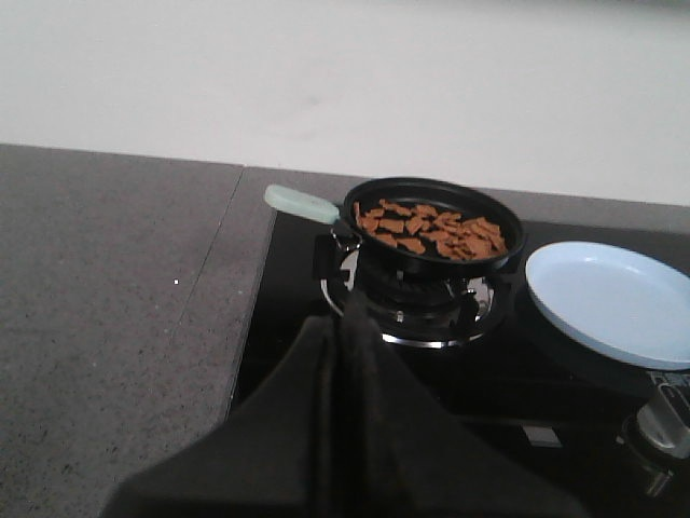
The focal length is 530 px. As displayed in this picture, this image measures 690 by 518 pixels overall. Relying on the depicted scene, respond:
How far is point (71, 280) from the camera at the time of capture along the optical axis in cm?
49.6

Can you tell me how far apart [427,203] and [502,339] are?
15.7 centimetres

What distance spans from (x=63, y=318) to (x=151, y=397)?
124 millimetres

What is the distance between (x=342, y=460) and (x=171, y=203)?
1.940 feet

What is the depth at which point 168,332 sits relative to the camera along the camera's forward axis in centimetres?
44.8

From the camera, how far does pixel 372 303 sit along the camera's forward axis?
0.483 meters

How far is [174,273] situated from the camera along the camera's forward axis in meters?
0.518

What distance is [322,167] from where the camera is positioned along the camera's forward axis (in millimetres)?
760

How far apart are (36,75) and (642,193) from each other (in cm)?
85.1

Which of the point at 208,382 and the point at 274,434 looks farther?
the point at 208,382

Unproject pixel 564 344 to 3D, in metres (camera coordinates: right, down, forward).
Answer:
(0.195, 0.098, 0.475)

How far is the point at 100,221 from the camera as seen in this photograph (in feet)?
1.922

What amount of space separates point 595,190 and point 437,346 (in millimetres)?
460

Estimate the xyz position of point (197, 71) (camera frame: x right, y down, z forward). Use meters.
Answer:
(-0.192, -0.211, 0.688)

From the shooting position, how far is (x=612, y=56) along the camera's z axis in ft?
2.214

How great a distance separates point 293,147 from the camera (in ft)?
2.439

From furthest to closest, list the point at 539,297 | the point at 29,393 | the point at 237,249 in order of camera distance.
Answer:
the point at 237,249 → the point at 539,297 → the point at 29,393

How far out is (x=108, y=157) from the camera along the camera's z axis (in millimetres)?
732

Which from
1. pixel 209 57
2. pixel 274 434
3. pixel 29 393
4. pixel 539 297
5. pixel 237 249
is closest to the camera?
pixel 274 434

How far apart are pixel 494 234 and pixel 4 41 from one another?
25.21 inches

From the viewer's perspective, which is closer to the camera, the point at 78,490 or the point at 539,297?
the point at 78,490

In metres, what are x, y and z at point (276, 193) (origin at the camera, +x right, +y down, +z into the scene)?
(-0.054, -0.032, 0.414)

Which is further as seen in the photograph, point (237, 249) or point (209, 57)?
point (209, 57)
